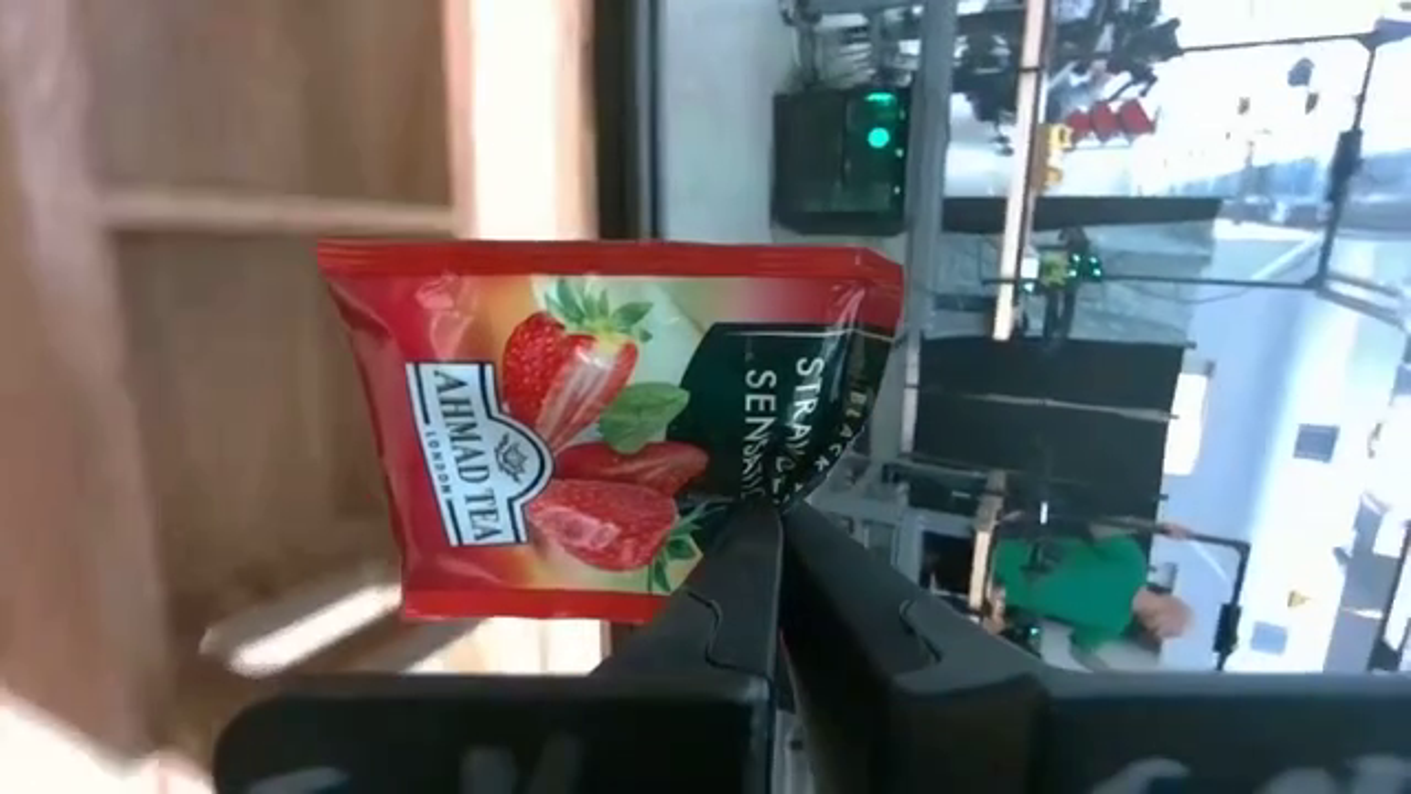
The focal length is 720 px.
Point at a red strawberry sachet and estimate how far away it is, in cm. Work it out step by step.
Location: (620, 384)
Edge pixels: (376, 430), (857, 433)
Size in the image = √((857 − 376)² + (433 − 430)²) = 481 px
Actual size ≈ 6.8 cm
Depth = focal length × actual size / size in the image = 720 × 6.8 / 481 = 10.2 cm
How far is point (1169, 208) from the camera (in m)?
2.682
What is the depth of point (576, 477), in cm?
10.5
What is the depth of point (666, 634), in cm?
6.5
